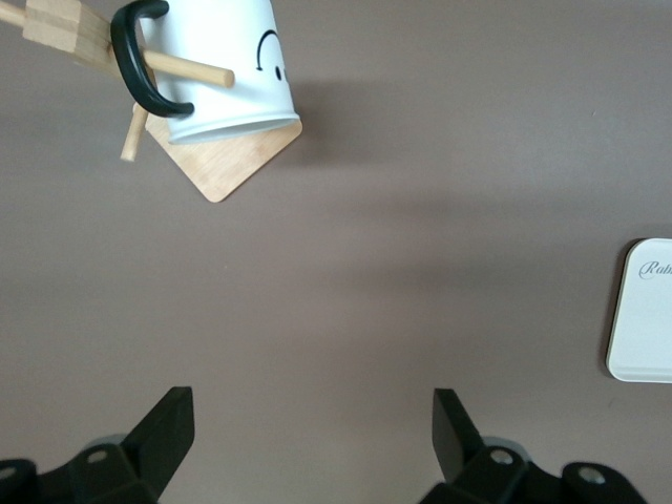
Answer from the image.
Operator: Give the distance from the end effector fingertips to the cup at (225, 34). (Unit: mm)
Robot: 216
Operator: What is the separation between the fingertips and the black handle (mm)?
Robot: 189
